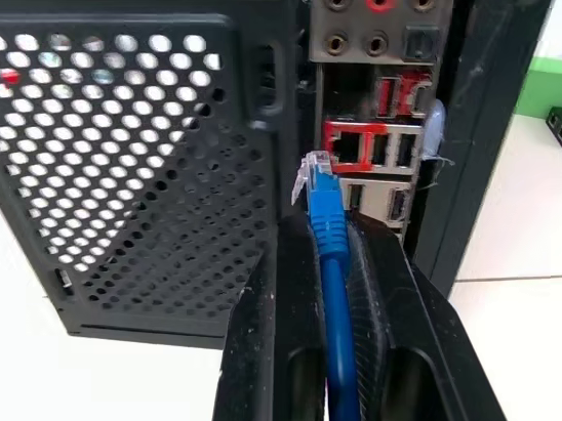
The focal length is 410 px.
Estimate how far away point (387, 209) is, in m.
0.15
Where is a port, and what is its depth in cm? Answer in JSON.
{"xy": [407, 139], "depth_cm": 13.6}
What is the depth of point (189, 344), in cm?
21.1
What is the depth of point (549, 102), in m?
0.42
